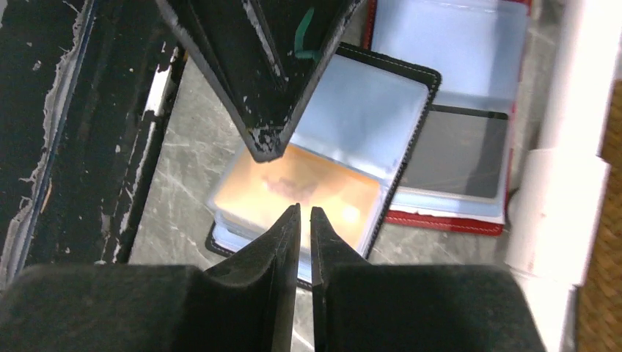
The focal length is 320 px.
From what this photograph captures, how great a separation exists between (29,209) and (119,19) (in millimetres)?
142

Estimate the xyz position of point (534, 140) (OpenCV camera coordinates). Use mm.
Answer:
(142, -22, 205)

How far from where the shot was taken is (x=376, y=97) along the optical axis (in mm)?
195

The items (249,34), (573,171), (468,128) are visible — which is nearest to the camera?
(249,34)

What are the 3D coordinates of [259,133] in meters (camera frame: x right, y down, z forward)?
(-0.024, -0.017, 0.131)

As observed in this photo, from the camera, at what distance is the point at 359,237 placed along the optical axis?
0.192 metres

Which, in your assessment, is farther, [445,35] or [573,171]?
[445,35]

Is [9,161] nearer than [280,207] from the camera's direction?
No

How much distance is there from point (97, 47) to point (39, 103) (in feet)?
0.177

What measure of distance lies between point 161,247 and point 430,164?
18.7 centimetres

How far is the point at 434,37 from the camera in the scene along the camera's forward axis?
0.662ft

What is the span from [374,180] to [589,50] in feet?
0.408

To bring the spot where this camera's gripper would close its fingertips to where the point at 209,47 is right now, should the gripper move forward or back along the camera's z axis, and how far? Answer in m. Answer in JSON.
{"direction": "back", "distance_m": 0.040}

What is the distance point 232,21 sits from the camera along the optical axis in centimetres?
10.7

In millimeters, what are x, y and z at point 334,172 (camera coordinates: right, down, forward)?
(11, -1, 193)

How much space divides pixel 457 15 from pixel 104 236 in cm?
27.7

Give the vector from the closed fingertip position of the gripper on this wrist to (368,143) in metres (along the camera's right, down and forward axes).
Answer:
(0.038, -0.038, 0.050)

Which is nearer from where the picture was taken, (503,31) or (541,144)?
(541,144)

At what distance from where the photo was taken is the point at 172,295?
0.032 meters

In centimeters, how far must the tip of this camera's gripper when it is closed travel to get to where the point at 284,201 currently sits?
4.0

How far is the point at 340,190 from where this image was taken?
0.191 metres

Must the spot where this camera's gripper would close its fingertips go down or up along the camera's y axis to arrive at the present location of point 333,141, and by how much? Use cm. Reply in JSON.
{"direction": "up", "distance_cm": 4.0}

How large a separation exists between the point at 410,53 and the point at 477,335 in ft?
0.660

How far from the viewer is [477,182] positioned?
0.201 meters

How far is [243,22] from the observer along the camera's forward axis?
0.107 m

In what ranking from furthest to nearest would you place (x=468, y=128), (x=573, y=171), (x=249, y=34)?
1. (x=468, y=128)
2. (x=573, y=171)
3. (x=249, y=34)

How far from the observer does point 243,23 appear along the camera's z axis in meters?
0.107
